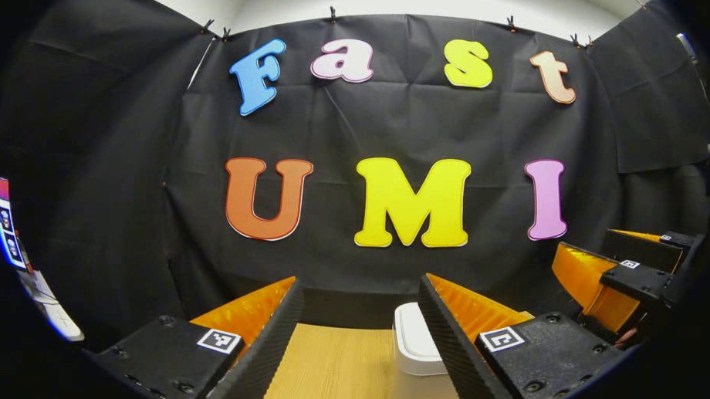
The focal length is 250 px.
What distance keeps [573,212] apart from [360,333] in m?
0.735

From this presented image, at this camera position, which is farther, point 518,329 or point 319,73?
point 319,73

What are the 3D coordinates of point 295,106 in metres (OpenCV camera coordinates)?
(-0.169, -0.286, 0.625)

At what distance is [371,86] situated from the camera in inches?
23.21

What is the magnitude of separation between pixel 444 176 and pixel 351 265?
13.69 inches

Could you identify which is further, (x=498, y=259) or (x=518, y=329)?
(x=498, y=259)

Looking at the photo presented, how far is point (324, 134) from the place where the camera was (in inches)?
24.15

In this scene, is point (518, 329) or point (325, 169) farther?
point (325, 169)

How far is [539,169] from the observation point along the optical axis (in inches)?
20.79

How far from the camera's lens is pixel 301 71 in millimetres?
615

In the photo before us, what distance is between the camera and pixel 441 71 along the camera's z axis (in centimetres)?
56.9

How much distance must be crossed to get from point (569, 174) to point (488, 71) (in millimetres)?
427

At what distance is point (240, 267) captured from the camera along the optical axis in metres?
0.668

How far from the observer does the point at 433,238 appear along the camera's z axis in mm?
582

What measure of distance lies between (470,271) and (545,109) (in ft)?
1.883

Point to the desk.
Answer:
(338, 387)

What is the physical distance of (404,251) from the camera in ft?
1.957

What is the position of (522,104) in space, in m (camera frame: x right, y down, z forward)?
(0.478, -0.296, 0.538)
